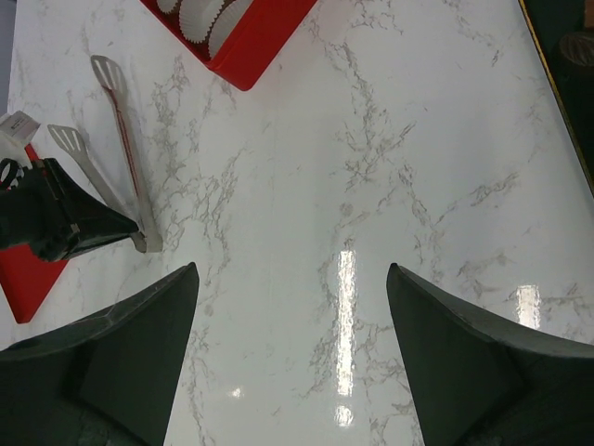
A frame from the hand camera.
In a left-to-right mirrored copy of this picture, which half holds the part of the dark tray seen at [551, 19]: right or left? Left.
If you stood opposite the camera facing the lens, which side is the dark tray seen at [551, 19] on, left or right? Left.
